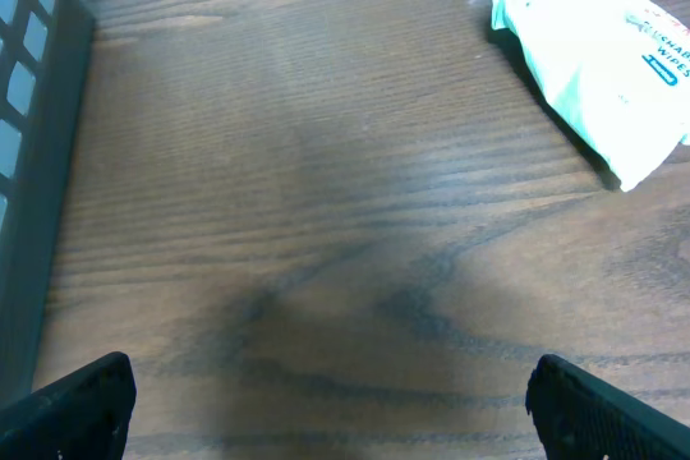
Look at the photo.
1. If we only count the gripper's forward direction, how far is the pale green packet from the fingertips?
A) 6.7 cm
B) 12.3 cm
B
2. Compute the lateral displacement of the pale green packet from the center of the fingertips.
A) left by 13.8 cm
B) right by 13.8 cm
B
